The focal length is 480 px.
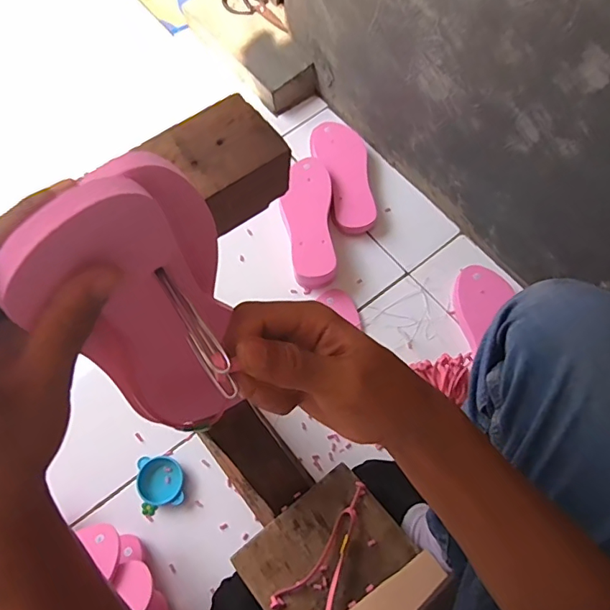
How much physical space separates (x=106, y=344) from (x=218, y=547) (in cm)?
56.7

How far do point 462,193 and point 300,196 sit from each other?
0.282m

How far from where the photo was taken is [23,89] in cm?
132.6

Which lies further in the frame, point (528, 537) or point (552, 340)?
point (552, 340)

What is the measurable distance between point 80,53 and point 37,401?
1352 mm

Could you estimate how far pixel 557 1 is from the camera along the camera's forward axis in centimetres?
56.0

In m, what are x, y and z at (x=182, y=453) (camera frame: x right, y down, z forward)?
(-0.193, 0.234, 0.733)

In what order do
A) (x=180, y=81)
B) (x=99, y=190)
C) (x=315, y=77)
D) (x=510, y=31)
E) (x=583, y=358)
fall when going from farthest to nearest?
(x=180, y=81), (x=315, y=77), (x=510, y=31), (x=583, y=358), (x=99, y=190)

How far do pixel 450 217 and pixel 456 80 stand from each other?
24.8 centimetres

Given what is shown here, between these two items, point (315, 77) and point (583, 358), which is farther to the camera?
point (315, 77)

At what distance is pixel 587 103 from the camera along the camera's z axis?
59.4cm

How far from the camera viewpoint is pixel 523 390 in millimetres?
395

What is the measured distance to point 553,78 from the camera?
0.611m

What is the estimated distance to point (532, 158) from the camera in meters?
0.696

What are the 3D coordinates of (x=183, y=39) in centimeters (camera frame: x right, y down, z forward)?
(-28.8, -62.1, 114.9)

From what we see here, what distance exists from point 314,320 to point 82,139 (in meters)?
1.249

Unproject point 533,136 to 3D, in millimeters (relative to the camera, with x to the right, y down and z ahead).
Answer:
(309, -228, 677)

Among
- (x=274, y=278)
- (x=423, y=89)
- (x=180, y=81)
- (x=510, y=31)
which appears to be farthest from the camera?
(x=180, y=81)

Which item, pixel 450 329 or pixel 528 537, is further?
pixel 450 329

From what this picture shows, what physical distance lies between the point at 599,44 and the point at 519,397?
1.360 ft

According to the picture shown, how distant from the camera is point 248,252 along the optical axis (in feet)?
2.946

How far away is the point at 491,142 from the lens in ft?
2.426

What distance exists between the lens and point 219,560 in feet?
2.236
